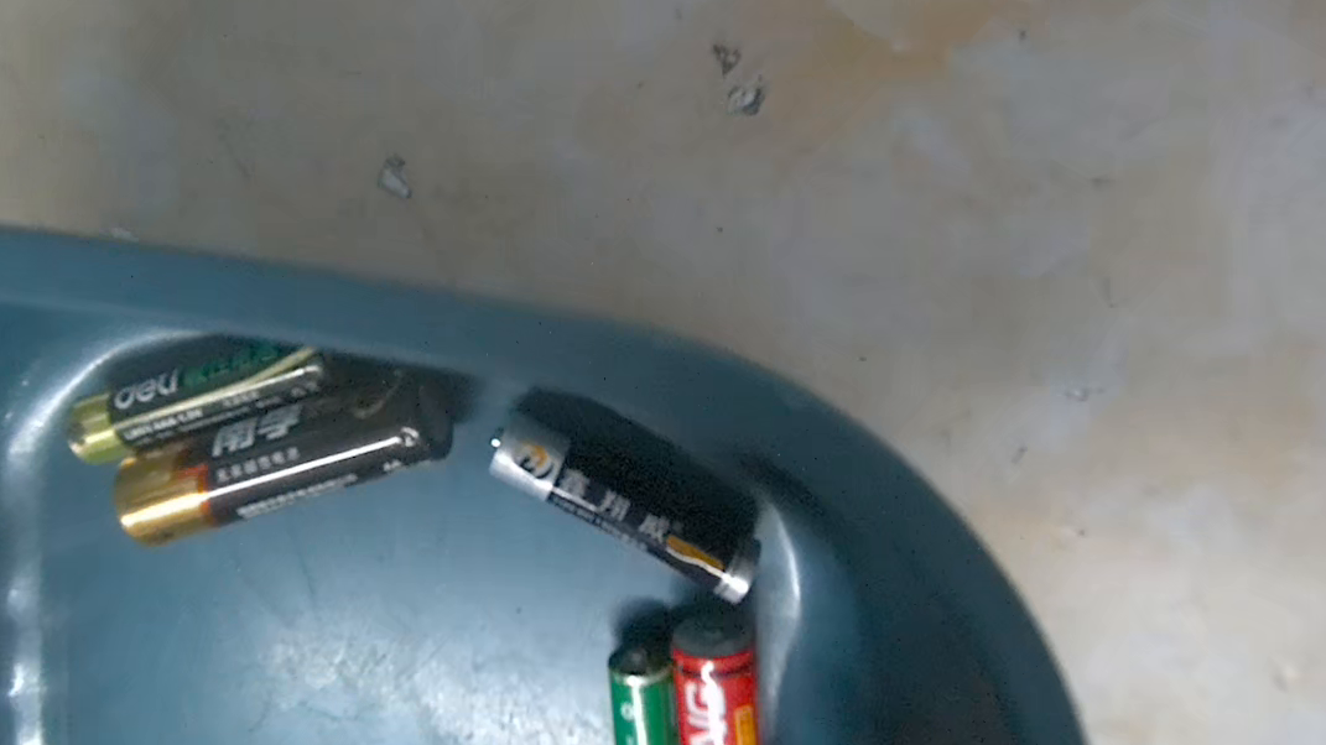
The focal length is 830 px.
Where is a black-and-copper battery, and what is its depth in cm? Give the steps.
Pixel: (364, 430)
Edge pixels: (115, 507), (438, 404)
Size in the image = sqrt((438 - 115)^2 + (507 - 404)^2) = 339 px
Physical size: about 4.9 cm
Distance = focal length * physical size / size in the image = 830 * 4.9 / 339 = 12.0 cm
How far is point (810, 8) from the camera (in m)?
0.12
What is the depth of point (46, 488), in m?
0.14
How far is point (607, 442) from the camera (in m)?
0.13
